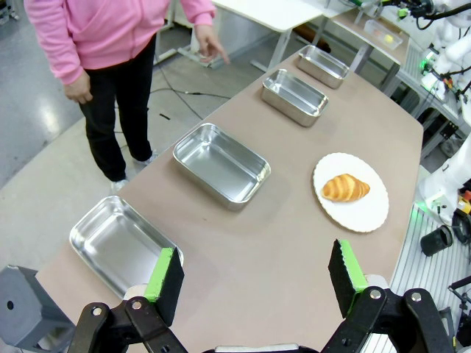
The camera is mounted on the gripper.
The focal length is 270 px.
Query: The croissant near [344, 187] — how wide is it in reality?
Result: 64 mm
Query: What is the direct line distance between the croissant near [344, 187] and the grey stool near [32, 319]?
Result: 1042 mm
